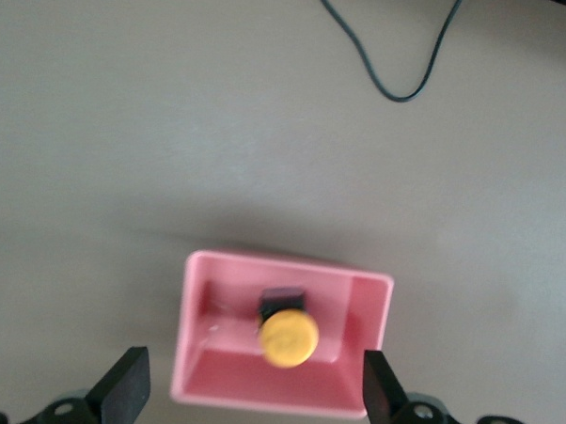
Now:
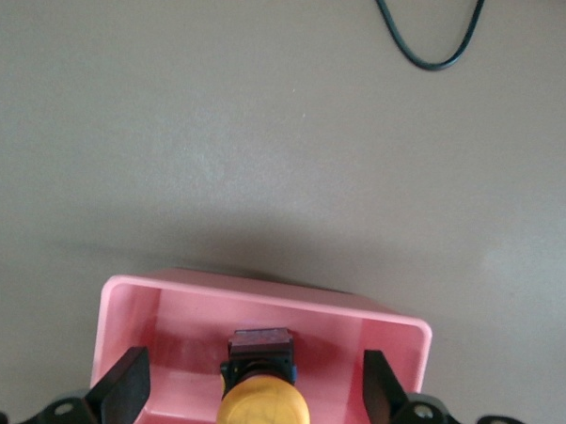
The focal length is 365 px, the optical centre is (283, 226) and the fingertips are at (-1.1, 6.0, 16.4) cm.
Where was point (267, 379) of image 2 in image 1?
[290, 311]
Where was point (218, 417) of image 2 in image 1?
[262, 335]
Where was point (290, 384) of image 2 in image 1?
[304, 314]
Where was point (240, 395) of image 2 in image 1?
[274, 321]
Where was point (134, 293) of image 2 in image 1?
[204, 263]
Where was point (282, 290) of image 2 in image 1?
[296, 259]
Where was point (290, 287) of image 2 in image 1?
[300, 257]
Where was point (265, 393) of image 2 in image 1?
[289, 320]
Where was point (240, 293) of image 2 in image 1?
[272, 259]
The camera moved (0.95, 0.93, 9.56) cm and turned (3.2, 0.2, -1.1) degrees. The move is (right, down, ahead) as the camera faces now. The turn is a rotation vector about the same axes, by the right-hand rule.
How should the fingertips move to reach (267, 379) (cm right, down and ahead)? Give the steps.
Match in image 1: (290, 311)
Lens distortion: small
With the camera's turn undone = (290, 311) rotated by (-3.2, -0.2, 1.1) degrees = (287, 333)
Parallax in y = 333 − 379 = -46 px
Pixels from centre = 333 − 226 = 107 px
Depth = (focal length × move down − pixels from centre × move ahead) / parallax = (365 × 0.93 − 107 × 9.56) / (-46) = (339.45 − 1022.92) / (-46) = -683.47 / (-46) = 14.9 cm
Right of the camera = (x − centre x) × depth / focal length = (267 − 283) × 14.9 / 365 = -0.7 cm
Down from the camera = (y − centre y) × depth / focal length = (379 − 226) × 14.9 / 365 = 6.2 cm
Offset = (right, down, depth) − fingertips = (-0.7, 6.2, 14.9) − (-1.1, 6.0, 16.4) = (0.4, 0.2, -1.5) cm
Between the fingers? yes
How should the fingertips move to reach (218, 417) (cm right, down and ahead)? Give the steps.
Match in image 1: (262, 335)
Lens distortion: small
With the camera's turn undone = (262, 335) rotated by (-3.2, -0.2, 1.1) degrees = (258, 357)
Parallax in y = 357 − 417 = -60 px
Pixels from centre = 357 − 226 = 131 px
Depth = (focal length × move down − pixels from centre × move ahead) / parallax = (365 × 0.93 − 131 × 9.56) / (-60) = (339.45 − 1252.36) / (-60) = -912.91 / (-60) = 15.2 cm
Right of the camera = (x − centre x) × depth / focal length = (218 − 283) × 15.2 / 365 = -2.7 cm
Down from the camera = (y − centre y) × depth / focal length = (417 − 226) × 15.2 / 365 = 8.0 cm
Offset = (right, down, depth) − fingertips = (-2.7, 8.0, 15.2) − (-1.1, 6.0, 16.4) = (-1.6, 2.0, -1.2) cm
Between the fingers? no
